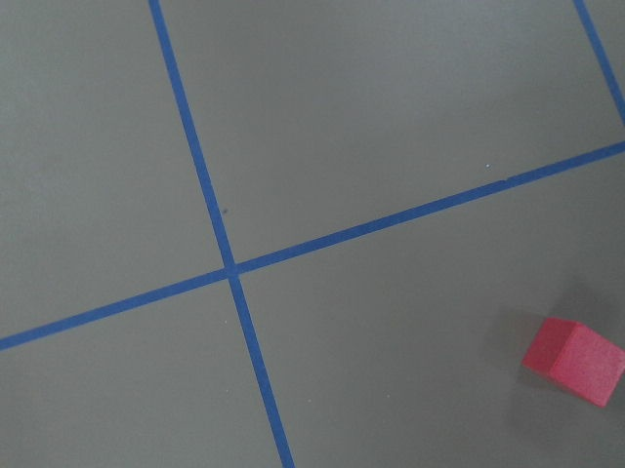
Operator: What's the camera depth reading for point (354, 363)? A rough figure will do. Use a full sentence.
Robot: The camera sees point (354, 363) at a depth of 405 millimeters.
Operator: What's the camera depth reading for point (347, 229)? A rough figure will do. Use a full sentence.
Robot: The camera sees point (347, 229) at a depth of 419 millimeters.
Operator: What's the camera depth reading for point (426, 421)? A rough figure will do. Use a full sentence.
Robot: The camera sees point (426, 421) at a depth of 399 millimeters.
